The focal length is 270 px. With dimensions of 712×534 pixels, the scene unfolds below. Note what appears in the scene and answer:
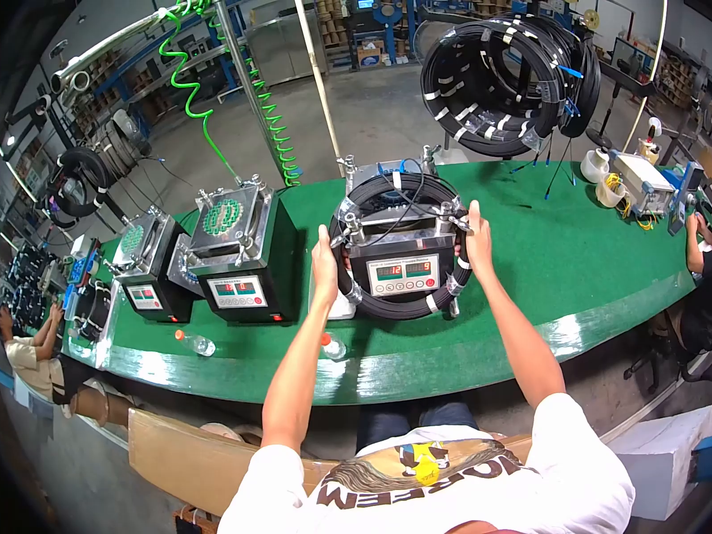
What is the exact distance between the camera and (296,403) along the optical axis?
395 mm

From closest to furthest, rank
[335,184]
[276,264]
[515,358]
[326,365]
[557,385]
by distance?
[557,385], [515,358], [326,365], [276,264], [335,184]

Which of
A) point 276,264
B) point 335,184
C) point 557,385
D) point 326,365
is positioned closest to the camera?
point 557,385

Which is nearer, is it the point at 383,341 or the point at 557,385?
the point at 557,385

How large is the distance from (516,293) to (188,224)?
1.205 m

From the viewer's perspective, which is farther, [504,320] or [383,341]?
[383,341]

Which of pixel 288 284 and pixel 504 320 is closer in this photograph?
pixel 504 320

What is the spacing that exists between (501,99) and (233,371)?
43.51 inches

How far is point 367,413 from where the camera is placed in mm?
712

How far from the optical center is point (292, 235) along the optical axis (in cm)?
81.2

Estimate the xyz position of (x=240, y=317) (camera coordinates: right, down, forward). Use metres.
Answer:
(-0.318, 0.143, 0.701)

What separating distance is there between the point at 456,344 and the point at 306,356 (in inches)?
15.04

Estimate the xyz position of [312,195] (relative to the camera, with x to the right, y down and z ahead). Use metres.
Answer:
(-0.157, -0.251, 0.939)

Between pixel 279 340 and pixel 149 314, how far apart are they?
514 millimetres

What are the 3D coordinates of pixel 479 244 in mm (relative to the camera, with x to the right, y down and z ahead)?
(228, -39, 470)

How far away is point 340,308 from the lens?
677 mm

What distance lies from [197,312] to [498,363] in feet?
2.962

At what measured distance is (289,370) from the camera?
1.387 ft

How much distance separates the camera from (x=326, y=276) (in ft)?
1.671

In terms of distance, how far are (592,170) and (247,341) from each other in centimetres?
140.1

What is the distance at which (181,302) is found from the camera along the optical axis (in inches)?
29.31

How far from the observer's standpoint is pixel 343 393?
607 mm

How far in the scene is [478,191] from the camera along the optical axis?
835 millimetres
